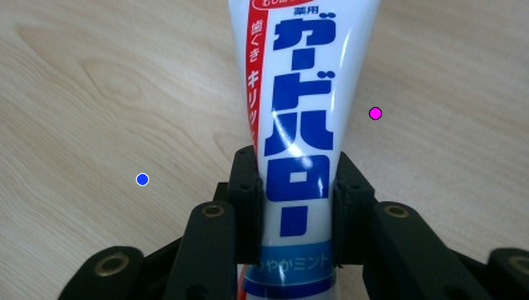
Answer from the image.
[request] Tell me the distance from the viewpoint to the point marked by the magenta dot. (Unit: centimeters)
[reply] 13.6 centimetres.
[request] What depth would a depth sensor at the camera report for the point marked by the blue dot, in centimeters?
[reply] 14.5 centimetres.
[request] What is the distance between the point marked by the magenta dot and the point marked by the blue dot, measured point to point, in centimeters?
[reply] 12.6 centimetres.
